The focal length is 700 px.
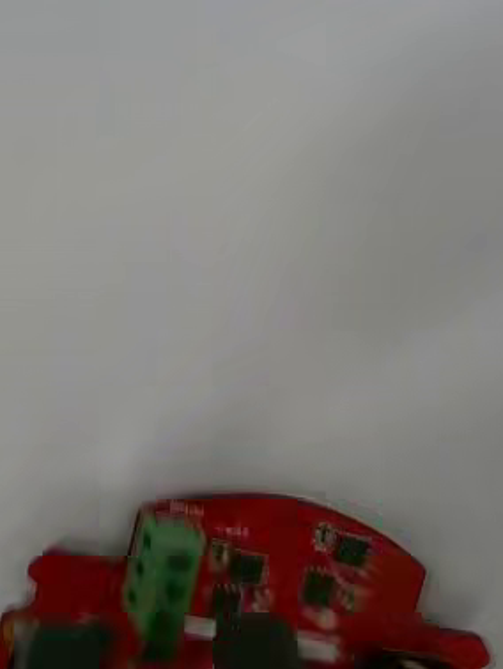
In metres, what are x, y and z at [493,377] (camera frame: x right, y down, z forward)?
(0.043, 0.008, 0.132)

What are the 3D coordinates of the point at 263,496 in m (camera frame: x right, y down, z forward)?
(0.002, 0.029, 0.126)

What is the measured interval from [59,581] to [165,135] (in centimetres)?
7.8

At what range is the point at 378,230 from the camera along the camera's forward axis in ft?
0.40

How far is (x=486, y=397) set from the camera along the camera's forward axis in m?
0.13

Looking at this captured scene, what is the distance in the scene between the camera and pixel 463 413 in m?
0.13

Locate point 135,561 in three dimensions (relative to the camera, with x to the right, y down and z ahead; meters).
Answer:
(-0.020, 0.039, 0.119)

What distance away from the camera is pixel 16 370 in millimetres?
115

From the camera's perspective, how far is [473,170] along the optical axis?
0.407 feet

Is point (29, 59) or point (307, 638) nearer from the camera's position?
point (29, 59)

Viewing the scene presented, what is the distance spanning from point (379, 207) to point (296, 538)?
0.198ft

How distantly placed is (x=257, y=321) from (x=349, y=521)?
0.134 feet

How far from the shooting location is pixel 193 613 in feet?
0.41

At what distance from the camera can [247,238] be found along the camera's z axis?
118mm

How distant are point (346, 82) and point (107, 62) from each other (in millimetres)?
40

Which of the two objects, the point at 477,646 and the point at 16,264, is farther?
the point at 477,646

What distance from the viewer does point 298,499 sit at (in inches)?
5.04

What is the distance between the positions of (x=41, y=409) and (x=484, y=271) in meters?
0.08

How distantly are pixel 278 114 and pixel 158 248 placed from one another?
0.098 feet

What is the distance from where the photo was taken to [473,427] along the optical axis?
0.13m
